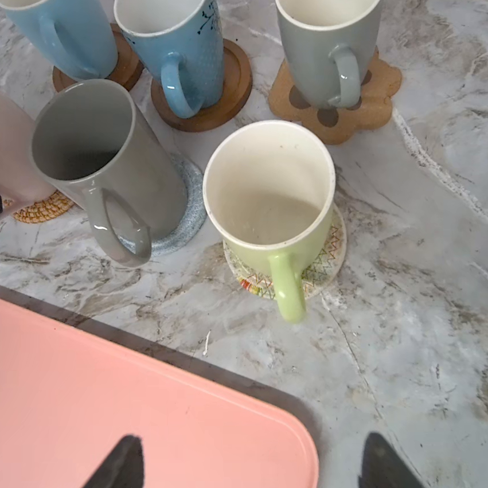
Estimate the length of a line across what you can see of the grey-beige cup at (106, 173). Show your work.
Actual size ≈ 7.1 cm
Opposite edges: (74, 201), (154, 134)
Size in pixels = √((154 − 74)² + (201 − 134)²) = 104 px
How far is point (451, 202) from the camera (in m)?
0.323
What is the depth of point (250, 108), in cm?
39.5
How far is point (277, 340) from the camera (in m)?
0.310
